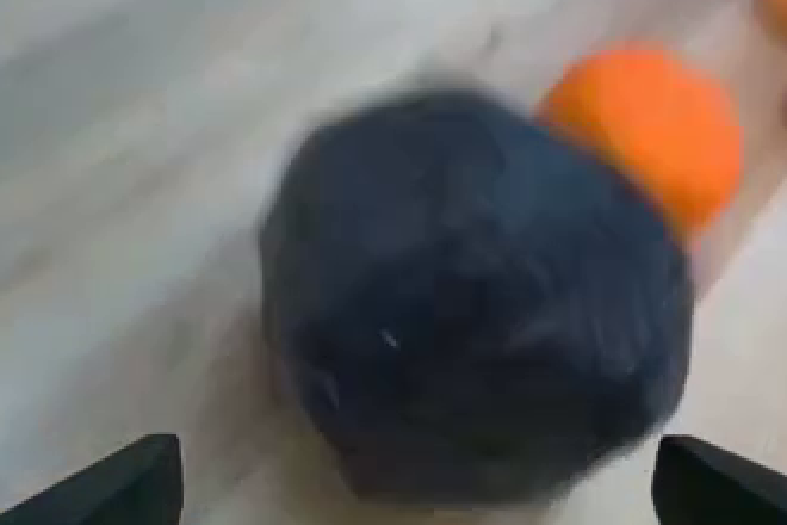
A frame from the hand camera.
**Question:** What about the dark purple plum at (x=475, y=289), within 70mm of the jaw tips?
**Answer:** Yes.

